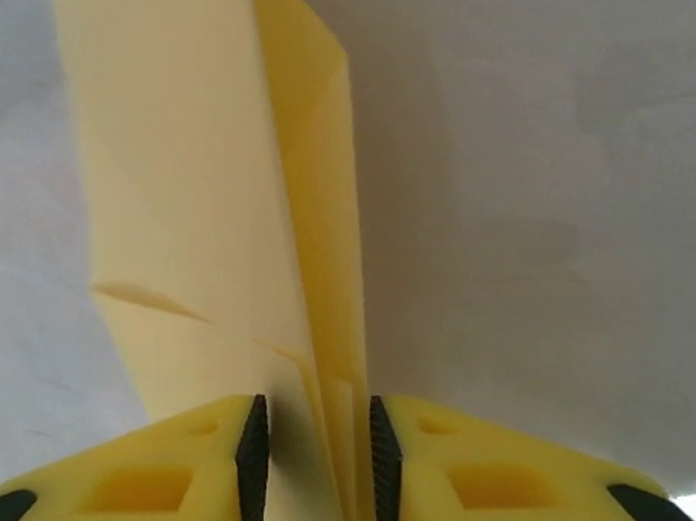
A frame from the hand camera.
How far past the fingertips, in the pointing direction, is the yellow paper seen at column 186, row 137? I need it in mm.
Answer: Estimated 55 mm.
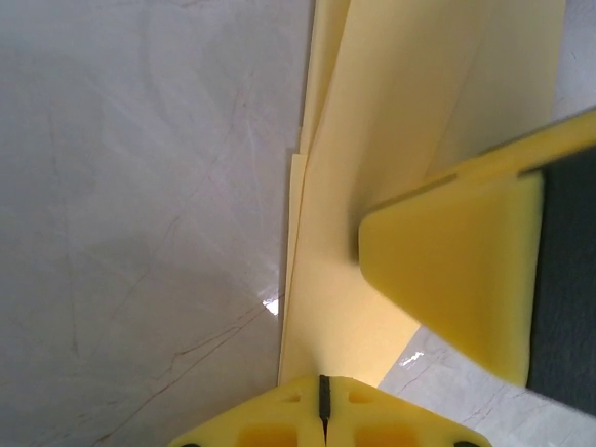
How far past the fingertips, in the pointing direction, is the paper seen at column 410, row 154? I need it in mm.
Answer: Estimated 28 mm.
